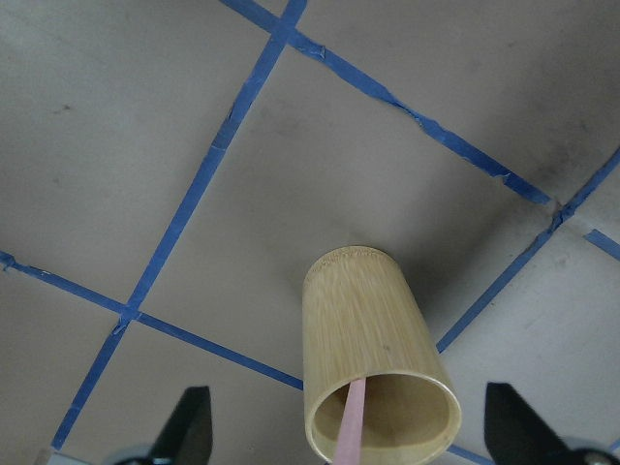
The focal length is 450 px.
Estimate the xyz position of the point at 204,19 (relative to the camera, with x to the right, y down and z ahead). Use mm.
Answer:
(-64, -122, 261)

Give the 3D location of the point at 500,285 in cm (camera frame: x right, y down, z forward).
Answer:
(14.6, 4.4, 35.3)

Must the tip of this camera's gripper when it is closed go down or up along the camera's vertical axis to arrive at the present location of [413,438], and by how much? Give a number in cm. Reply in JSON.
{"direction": "down", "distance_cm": 6.4}

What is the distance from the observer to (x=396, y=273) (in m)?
0.319

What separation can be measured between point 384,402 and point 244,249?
0.144 metres

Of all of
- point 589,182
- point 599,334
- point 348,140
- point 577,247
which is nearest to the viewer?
point 348,140

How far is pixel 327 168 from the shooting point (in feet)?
0.999

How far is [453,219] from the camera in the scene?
326mm

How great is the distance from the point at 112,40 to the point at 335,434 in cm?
26.7

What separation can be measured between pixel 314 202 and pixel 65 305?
0.211 m

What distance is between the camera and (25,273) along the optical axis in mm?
332

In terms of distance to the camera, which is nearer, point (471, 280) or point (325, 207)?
point (325, 207)

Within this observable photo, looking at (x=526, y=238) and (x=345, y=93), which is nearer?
(x=345, y=93)

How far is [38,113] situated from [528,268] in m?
0.362

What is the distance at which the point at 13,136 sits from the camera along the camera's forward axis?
0.286 meters

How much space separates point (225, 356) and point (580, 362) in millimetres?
311

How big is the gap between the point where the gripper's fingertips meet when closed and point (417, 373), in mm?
77

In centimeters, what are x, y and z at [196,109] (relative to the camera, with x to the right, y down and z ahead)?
(-7.6, -7.6, 28.4)

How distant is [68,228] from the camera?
1.040 feet

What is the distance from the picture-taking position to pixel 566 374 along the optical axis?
0.399 m

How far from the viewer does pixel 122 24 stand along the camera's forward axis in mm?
260

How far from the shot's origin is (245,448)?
427 mm

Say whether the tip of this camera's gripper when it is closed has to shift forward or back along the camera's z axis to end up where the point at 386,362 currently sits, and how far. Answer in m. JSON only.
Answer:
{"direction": "forward", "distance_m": 0.067}

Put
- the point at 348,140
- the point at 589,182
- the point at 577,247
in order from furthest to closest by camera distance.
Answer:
1. the point at 577,247
2. the point at 589,182
3. the point at 348,140

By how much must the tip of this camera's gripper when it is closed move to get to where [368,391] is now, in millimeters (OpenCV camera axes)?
(25, 50, 146)

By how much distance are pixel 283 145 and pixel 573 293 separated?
0.855ft

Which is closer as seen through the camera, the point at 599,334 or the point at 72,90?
the point at 72,90
